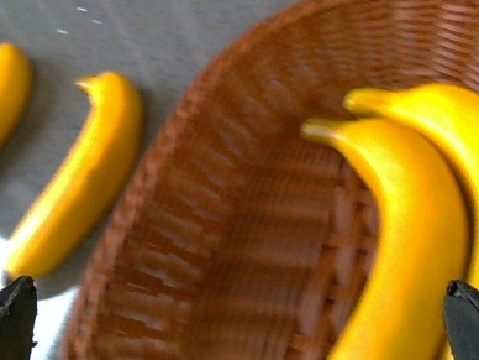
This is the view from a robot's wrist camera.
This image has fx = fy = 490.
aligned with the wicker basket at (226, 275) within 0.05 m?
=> No.
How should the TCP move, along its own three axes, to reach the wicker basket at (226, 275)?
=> Right: 0.007 m, down: 0.121 m, forward: 0.146 m.
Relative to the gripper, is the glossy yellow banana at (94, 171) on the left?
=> Yes.
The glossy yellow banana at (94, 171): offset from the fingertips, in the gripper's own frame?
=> Left: 0.081 m, down: 0.092 m, forward: 0.219 m.
